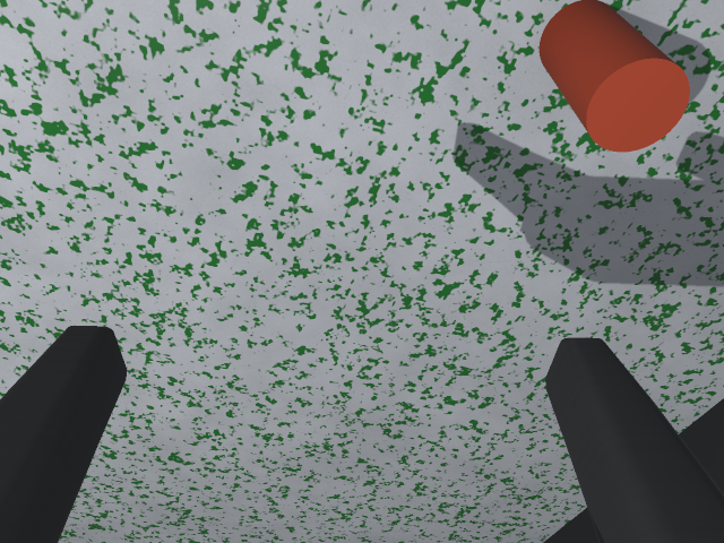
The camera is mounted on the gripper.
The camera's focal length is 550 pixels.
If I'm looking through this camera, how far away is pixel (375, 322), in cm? 33.4cm
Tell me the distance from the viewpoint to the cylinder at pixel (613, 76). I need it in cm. 17.2cm
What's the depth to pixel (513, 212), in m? 0.281m
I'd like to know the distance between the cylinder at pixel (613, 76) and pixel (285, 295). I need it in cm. 20.5cm
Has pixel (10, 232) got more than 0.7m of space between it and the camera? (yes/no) no
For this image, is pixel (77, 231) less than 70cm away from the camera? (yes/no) yes
